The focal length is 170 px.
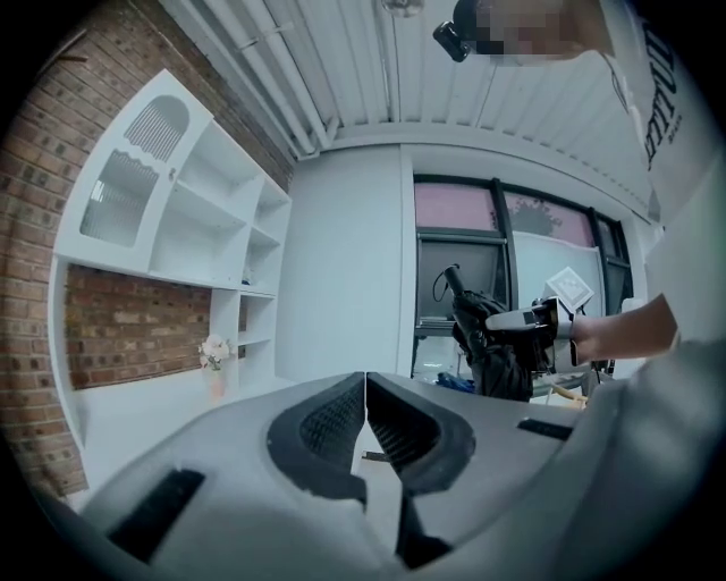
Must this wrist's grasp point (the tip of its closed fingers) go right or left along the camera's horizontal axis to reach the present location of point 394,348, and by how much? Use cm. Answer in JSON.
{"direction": "right", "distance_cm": 20.7}

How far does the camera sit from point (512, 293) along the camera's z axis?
124.1cm

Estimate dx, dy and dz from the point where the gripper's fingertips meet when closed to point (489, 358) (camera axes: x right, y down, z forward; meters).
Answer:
(0.194, 0.055, 0.117)

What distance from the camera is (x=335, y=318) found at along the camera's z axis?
121.1 centimetres

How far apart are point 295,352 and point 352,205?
4.074ft

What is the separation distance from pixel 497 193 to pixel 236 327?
94.03 inches

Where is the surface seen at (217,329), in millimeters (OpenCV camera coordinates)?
(-733, 199, 701)

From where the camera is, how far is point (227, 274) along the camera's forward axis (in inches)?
27.43

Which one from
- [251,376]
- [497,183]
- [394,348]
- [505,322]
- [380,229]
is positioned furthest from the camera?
[497,183]

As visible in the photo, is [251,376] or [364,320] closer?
[251,376]

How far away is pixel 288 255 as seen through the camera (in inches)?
52.64

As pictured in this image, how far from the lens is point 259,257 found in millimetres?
998

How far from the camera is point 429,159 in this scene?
1349 mm

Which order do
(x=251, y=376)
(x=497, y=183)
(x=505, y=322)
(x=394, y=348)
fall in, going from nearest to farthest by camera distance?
(x=505, y=322) → (x=251, y=376) → (x=394, y=348) → (x=497, y=183)

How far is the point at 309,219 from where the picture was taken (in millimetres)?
1345

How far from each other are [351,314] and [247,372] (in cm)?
77.5

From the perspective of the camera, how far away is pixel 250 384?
0.761 metres

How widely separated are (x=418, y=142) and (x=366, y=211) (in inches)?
34.44

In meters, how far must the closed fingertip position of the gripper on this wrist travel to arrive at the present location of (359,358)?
1.130

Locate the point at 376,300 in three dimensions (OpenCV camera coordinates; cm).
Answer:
(9.2, 6.9, 118.5)

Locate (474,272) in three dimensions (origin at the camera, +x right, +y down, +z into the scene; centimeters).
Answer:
(105.2, -16.4, 144.4)

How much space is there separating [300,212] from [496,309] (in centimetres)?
154.0

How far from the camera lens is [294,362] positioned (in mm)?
1229

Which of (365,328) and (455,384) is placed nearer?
(365,328)

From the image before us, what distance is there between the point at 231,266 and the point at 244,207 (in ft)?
1.041

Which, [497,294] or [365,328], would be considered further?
[497,294]

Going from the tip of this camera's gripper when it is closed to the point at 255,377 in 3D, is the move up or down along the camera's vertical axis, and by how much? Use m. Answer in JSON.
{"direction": "down", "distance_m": 0.461}
